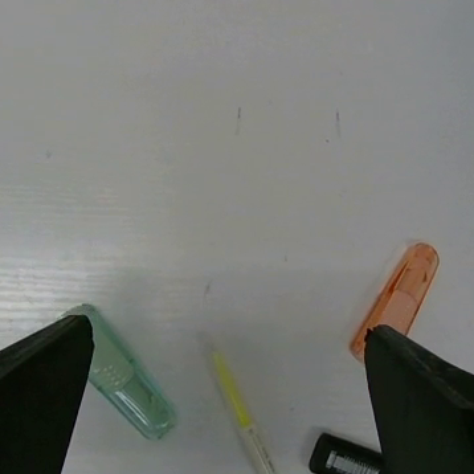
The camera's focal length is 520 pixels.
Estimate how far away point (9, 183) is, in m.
0.278
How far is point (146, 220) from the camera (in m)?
0.295
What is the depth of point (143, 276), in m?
0.292
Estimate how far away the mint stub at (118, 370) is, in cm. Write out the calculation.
Real size ≈ 2.6 cm
Edges: (96, 388), (136, 357)
Size in pixels = √((136 − 96)² + (388 − 357)²) = 51 px
Distance from the camera = focal length × real size / size in pixels = 520 × 2.6 / 51 = 26.5 cm
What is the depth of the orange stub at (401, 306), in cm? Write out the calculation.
Real size ≈ 2.7 cm
Edges: (379, 293), (417, 316)
Size in pixels = √((417 − 379)² + (316 − 293)²) = 44 px
Distance from the camera = focal length × real size / size in pixels = 520 × 2.7 / 44 = 31.9 cm
